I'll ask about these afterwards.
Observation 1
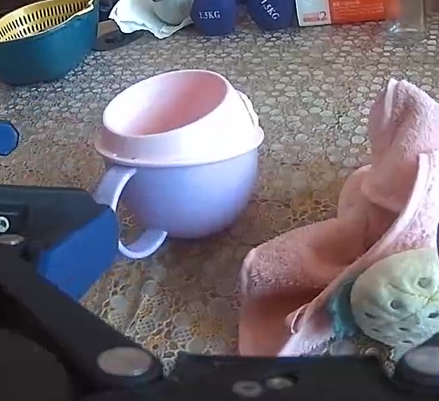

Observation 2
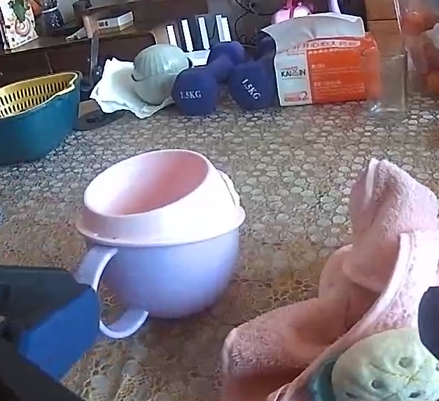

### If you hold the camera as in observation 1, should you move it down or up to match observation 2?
up

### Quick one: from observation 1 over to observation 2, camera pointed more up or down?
up

